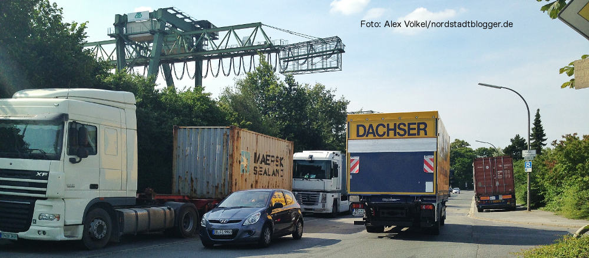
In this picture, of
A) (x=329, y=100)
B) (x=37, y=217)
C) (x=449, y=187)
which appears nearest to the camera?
(x=37, y=217)

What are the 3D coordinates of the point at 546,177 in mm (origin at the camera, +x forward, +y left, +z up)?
(28484, -13892, -2675)

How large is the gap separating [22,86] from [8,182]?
7.30 m

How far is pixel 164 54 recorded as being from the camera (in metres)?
47.7

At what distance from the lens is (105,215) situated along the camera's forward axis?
39.0ft

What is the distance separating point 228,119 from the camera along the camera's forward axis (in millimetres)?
31641

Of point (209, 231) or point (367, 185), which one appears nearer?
point (209, 231)

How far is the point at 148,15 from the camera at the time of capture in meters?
44.8

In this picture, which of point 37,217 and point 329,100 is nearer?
point 37,217

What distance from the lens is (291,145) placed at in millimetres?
22562

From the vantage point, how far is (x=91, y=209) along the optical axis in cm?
1148

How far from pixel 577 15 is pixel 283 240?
1176 centimetres

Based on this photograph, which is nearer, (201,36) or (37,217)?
(37,217)

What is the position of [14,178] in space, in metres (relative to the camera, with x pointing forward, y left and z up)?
(10.59, 5.73, -1.01)

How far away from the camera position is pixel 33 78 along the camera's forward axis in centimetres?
1738

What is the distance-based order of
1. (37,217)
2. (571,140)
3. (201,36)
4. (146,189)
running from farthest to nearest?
1. (201,36)
2. (571,140)
3. (146,189)
4. (37,217)

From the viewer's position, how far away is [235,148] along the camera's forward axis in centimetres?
1667

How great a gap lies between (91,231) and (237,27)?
3531 cm

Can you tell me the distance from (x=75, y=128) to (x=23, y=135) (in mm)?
1022

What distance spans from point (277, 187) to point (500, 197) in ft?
54.6

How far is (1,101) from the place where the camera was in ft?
36.8

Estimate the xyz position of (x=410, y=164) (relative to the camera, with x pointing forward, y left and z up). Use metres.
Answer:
(14.54, -3.27, -1.00)

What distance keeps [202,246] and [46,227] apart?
3646mm
